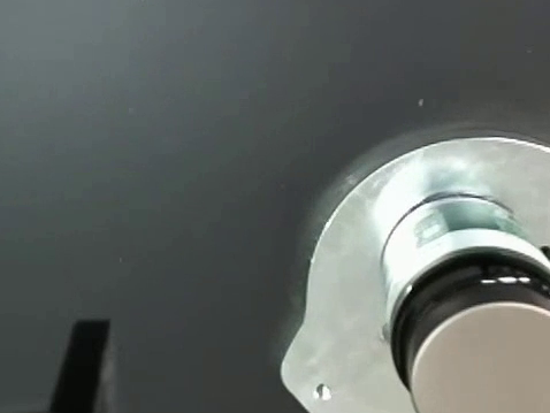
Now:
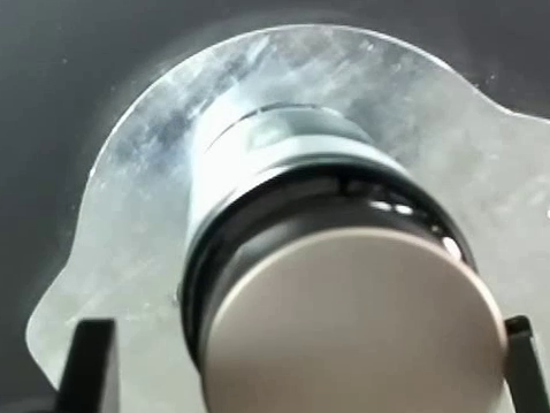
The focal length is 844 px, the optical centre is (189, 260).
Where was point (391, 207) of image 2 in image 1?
[516, 280]
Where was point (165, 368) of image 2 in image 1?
[381, 386]
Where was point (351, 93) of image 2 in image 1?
[488, 181]
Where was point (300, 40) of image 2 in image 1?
[445, 152]
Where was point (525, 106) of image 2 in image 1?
out of view
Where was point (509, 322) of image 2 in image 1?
out of view
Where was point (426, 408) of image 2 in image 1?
out of view
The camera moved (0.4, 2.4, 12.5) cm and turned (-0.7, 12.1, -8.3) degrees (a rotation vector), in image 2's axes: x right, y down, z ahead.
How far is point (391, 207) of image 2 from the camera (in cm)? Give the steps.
In image 1: (516, 280)
Lens distortion: small
With the camera's turn undone = (516, 280) rotated by (0.7, -12.1, 8.3) degrees = (319, 301)
Parallax in y = 301 - 207 = 94 px
Pixels from centre = 301 - 260 = 41 px
Depth = (focal length * move down - pixels from centre * move ahead) / parallax = (844 * 2.4 - 41 * 12.5) / 94 = (2025.6 - 512.5) / 94 = 1513.1 / 94 = 16.1 cm
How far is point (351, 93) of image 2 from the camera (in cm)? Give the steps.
In image 1: (488, 181)
Lens distortion: small
With the camera's turn undone = (488, 181) rotated by (0.7, -12.1, 8.3) degrees = (308, 204)
Parallax in y = 204 - 93 = 111 px
Pixels from centre = 204 - 260 = -56 px
Depth = (focal length * move down - pixels from centre * move ahead) / parallax = (844 * 2.4 - (-56) * 12.5) / 111 = (2025.6 - (-700)) / 111 = 2725.6 / 111 = 24.6 cm
